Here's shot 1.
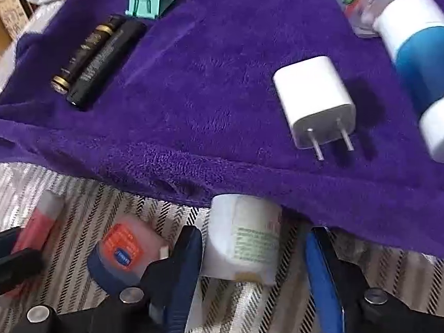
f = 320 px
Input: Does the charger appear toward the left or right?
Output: right
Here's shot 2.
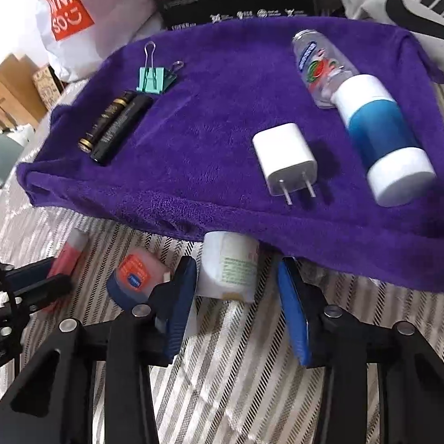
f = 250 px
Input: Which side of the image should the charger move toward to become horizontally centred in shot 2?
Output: left
